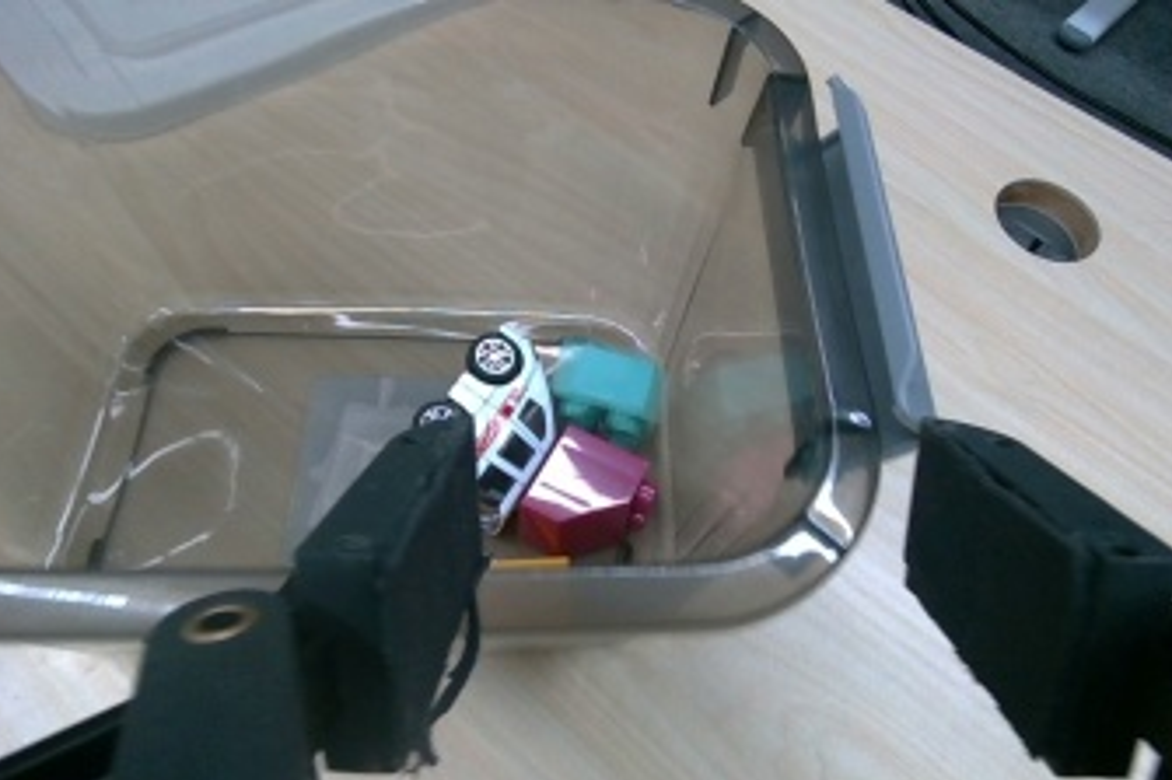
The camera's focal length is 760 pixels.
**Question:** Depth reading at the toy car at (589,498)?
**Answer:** 23 centimetres.

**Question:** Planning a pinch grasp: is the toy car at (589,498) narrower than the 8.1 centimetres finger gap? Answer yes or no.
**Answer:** Yes.

